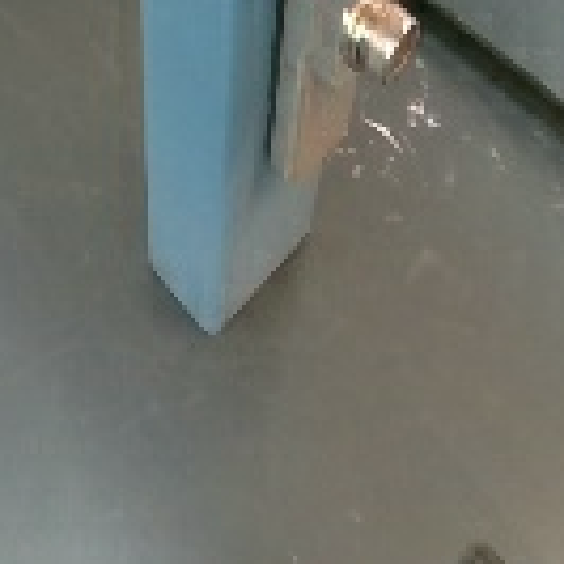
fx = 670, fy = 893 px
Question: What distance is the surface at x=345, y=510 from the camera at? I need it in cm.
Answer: 15.6 centimetres.

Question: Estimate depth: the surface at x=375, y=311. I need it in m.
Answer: 0.180 metres.

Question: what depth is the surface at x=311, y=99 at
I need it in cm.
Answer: 13.4 centimetres.

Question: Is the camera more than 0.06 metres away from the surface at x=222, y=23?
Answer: Yes.

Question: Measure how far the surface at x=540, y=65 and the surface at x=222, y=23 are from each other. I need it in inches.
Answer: 5.2 inches.

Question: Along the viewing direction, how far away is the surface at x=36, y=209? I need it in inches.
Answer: 7.1 inches.

